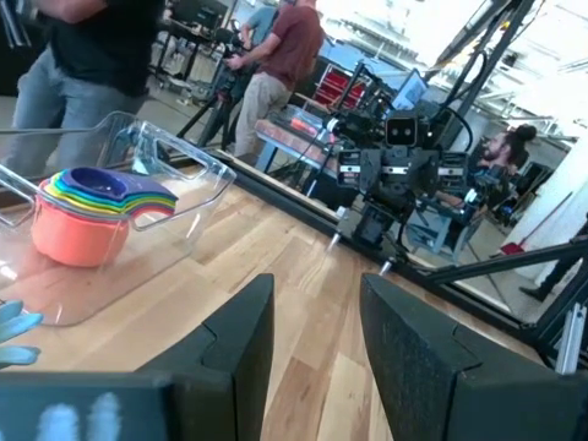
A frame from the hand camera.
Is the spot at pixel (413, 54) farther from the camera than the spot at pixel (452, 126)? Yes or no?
Yes.

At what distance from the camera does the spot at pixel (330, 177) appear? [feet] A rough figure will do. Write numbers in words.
Six feet.

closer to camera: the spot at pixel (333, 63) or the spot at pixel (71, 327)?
The spot at pixel (71, 327).

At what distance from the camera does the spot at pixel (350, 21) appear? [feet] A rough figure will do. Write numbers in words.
Fourteen feet.

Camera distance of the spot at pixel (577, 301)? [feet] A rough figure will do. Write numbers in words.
Two feet.

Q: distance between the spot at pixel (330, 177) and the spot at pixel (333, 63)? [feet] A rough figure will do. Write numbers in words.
Nine feet.

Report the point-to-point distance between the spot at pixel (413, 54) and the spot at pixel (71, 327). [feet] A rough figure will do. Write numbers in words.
Fifteen feet.

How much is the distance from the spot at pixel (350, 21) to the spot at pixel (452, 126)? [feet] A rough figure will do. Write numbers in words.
Fourteen feet.

